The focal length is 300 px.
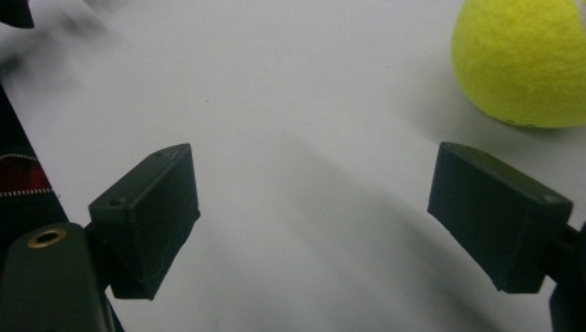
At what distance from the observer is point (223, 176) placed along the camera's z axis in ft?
0.538

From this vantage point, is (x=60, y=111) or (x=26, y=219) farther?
(x=60, y=111)

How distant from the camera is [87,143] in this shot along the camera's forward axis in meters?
0.218

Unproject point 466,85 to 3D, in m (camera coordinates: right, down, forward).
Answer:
(0.065, -0.030, 0.112)

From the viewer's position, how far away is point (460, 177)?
0.083 m

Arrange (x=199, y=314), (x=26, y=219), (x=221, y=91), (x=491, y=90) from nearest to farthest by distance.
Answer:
(x=491, y=90) < (x=199, y=314) < (x=221, y=91) < (x=26, y=219)

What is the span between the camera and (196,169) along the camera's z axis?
0.566 feet

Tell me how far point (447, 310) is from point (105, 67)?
0.981ft

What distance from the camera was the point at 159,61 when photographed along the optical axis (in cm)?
23.5

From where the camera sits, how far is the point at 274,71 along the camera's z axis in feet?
0.619

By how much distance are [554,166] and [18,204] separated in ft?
1.111

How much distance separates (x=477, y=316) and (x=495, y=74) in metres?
0.082

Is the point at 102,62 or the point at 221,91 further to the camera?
the point at 102,62

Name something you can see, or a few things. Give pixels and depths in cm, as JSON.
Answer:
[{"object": "ball", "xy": [525, 62], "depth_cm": 9.0}]

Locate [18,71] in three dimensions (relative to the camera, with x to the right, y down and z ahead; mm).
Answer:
(-288, -99, 315)

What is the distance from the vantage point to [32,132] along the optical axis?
0.823ft

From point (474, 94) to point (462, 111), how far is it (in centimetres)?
2.7

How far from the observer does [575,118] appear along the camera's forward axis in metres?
0.097
